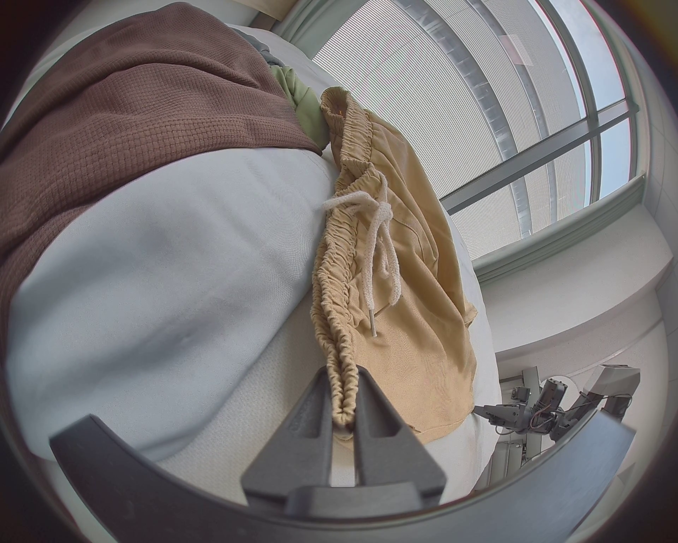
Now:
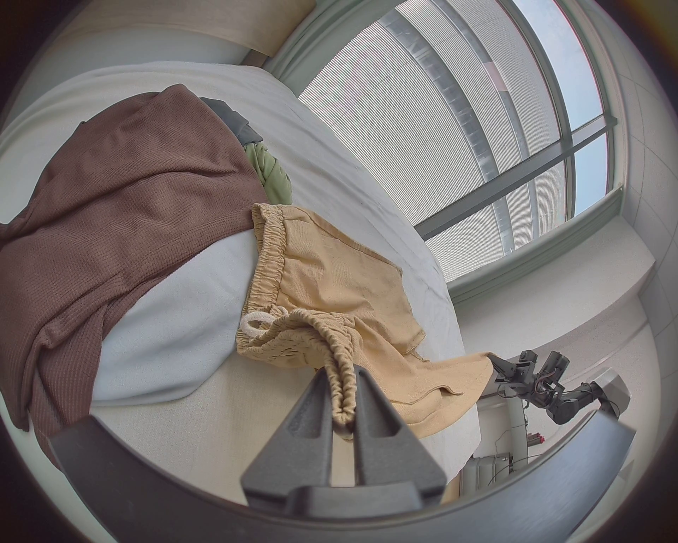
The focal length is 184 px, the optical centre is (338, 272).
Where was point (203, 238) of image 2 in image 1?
[201, 136]
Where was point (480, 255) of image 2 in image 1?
[497, 237]
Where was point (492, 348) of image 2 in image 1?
[508, 332]
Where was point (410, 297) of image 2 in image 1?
hidden
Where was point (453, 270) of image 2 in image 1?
[469, 252]
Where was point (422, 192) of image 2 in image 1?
[440, 168]
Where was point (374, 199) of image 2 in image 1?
hidden
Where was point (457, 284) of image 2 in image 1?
[473, 266]
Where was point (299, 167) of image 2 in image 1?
hidden
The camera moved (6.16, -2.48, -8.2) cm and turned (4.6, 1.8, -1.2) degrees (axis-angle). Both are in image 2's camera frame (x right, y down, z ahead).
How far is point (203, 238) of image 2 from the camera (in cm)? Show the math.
Match in image 1: (201, 136)
Lens distortion: too large to triangulate
Depth by eye ≈ 14.1 cm
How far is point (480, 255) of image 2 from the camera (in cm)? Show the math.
Match in image 1: (497, 237)
Lens distortion: too large to triangulate
Depth by eye ≈ 151.4 cm
